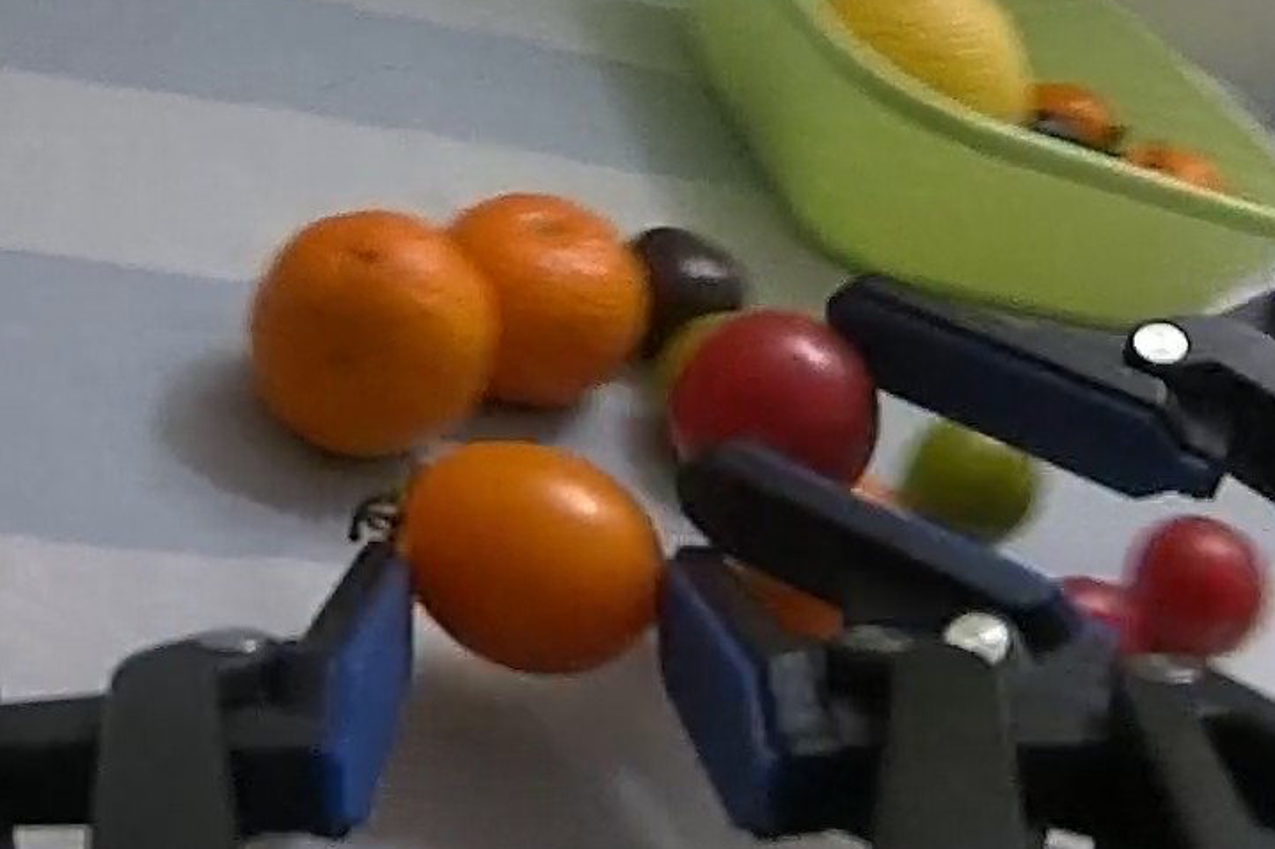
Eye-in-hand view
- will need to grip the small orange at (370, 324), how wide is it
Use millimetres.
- 37 mm
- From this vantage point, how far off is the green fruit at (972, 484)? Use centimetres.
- 23.3 cm
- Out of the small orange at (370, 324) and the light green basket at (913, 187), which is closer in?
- the small orange
